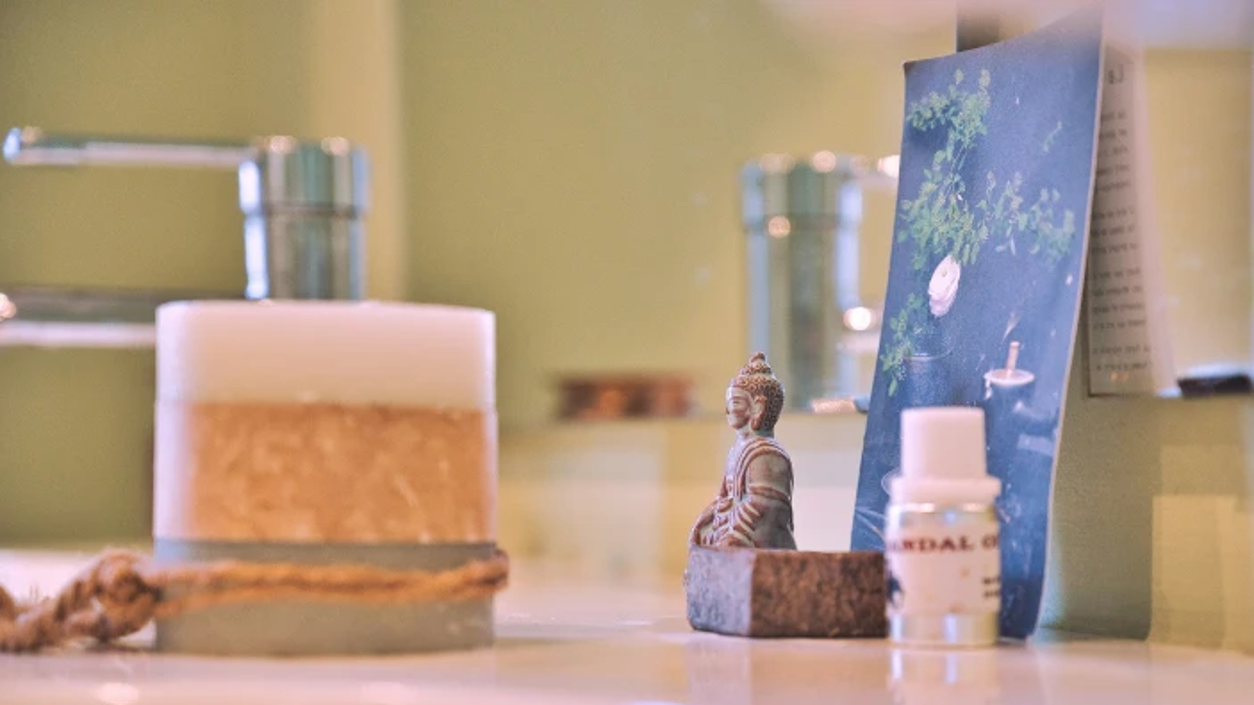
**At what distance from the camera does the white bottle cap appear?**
62.3cm, roughly.

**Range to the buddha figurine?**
67.9cm from the camera.

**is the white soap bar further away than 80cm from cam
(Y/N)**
N

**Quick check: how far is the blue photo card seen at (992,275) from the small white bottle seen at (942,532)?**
Just about 9.1cm.

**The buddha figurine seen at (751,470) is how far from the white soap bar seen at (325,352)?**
Best guess: 12.1cm.

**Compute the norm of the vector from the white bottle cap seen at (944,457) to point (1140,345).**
Around 7.0cm, point to point.

